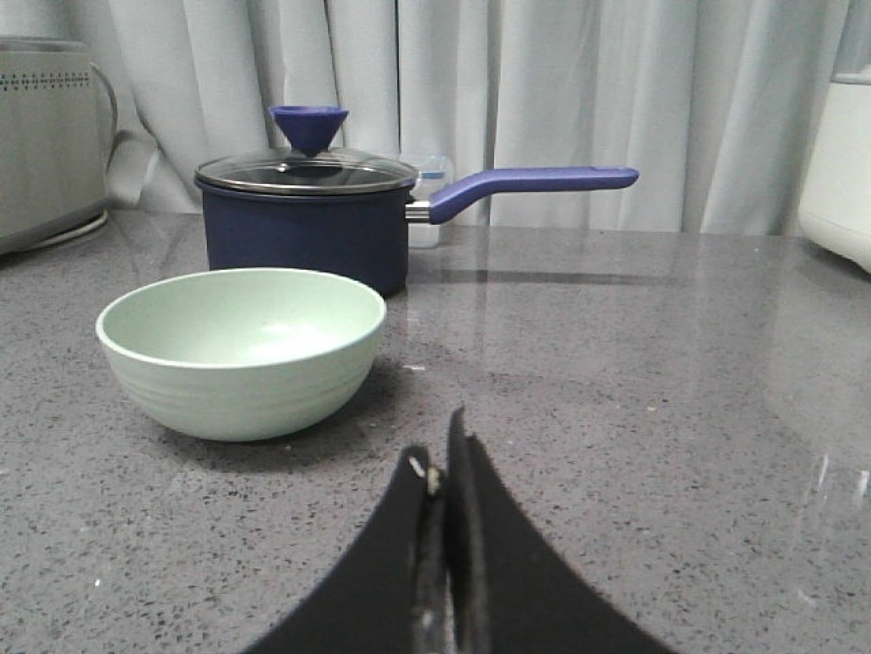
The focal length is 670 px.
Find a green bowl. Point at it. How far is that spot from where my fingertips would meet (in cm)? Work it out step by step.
Where the fingertips would meet: pixel (448, 495), depth ≈ 11.7 cm
Green bowl: pixel (241, 352), depth ≈ 38.7 cm
Forward = object depth − fingertip depth = 38.7 − 11.7 = 27.0 cm
Right of the fingertips ≈ -11.2 cm
Down from the fingertips ≈ -0.8 cm
Straight-line distance = √(forward² + right² + down²) = √(27.0² + (-11.2)² + (-0.8)²) = 29.2 cm
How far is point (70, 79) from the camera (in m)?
0.611
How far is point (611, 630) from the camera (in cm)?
6.4
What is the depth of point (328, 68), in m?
0.729
